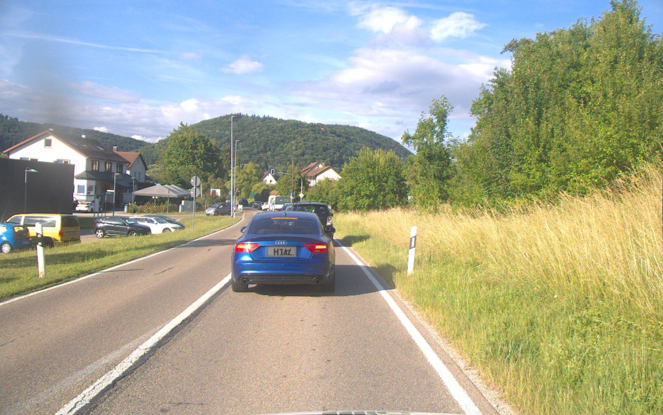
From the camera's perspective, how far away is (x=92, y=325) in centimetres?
692

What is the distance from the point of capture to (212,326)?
6.88 metres

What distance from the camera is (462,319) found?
7.03 m

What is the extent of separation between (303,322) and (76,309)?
3.38 metres

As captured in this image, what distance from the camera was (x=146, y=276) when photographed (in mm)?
11699

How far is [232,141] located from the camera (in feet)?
192

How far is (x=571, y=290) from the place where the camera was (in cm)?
772

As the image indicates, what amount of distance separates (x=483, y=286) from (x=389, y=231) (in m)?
14.8

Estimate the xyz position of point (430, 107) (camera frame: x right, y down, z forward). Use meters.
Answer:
(5.17, -5.09, 30.78)

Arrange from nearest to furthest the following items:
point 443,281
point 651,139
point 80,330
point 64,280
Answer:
point 80,330, point 443,281, point 64,280, point 651,139

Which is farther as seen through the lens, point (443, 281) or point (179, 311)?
point (443, 281)

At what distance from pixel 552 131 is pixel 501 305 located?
1139 centimetres

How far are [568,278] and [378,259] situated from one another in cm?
675

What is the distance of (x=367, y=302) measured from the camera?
29.2ft

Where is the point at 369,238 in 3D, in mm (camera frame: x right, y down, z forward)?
(1289, 1300, 22232)

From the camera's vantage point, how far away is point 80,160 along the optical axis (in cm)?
7615

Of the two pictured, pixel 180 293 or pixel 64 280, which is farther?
pixel 64 280

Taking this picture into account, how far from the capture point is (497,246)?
12.4m

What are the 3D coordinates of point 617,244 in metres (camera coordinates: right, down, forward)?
(3.77, 0.51, 7.51)

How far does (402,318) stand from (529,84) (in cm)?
1400

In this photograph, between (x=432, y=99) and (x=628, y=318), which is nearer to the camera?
(x=628, y=318)

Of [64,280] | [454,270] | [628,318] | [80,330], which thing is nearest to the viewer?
[628,318]

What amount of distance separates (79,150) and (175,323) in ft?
255
